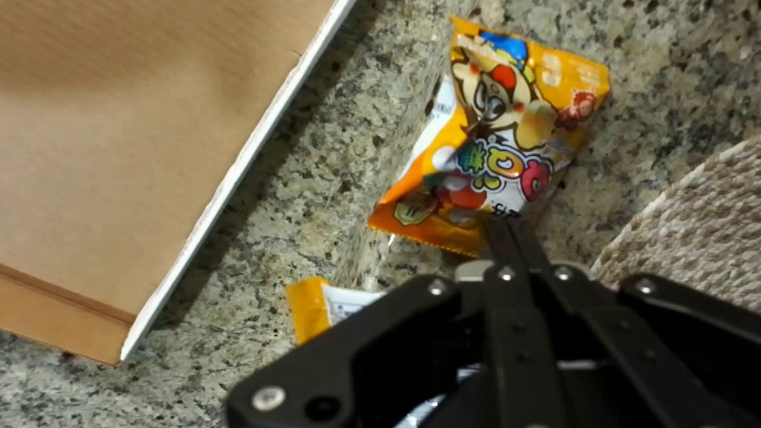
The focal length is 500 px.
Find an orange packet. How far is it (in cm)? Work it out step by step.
Pixel: (503, 132)
Edge pixels: (449, 251), (535, 42)
Size in the image = √((535 − 449)² + (251 − 42)²) = 226 px
Real size ≈ 10.9 cm
Depth = focal length × real size ÷ size in the image = 500 × 10.9 ÷ 226 = 24.1 cm
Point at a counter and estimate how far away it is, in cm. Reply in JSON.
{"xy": [731, 35], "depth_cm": 26.0}
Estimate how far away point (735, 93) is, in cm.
27.2
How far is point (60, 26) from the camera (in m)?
0.296
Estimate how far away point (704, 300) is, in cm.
11.6
